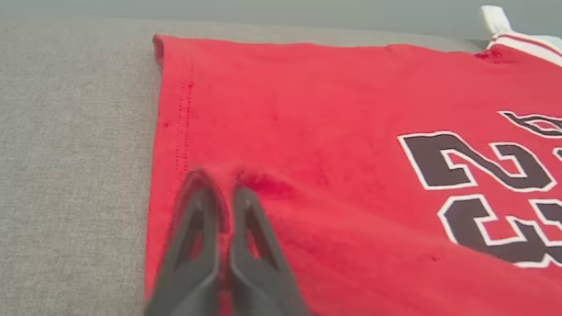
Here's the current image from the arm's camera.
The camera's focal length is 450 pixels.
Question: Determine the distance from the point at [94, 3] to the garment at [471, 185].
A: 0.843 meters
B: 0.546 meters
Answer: B

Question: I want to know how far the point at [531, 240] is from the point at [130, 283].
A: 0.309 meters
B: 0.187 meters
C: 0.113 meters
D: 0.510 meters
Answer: B

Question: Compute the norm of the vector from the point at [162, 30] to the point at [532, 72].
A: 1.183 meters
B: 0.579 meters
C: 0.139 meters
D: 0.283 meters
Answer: D

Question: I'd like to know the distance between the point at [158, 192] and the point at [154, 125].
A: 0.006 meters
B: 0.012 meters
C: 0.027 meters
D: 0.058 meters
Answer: D

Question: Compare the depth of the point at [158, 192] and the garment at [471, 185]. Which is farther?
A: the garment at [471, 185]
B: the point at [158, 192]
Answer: A

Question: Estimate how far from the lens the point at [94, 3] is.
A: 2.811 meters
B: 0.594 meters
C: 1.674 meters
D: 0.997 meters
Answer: B

